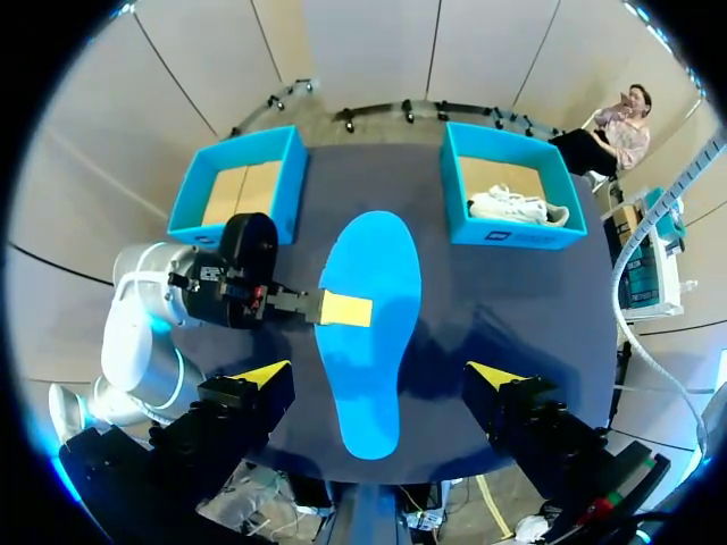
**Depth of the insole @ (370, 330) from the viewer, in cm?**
19.4 centimetres

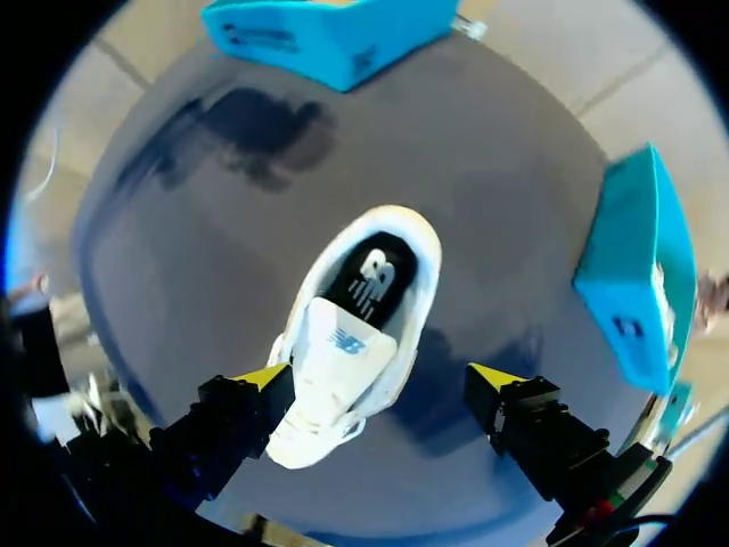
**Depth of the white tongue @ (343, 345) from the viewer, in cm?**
15.2 centimetres

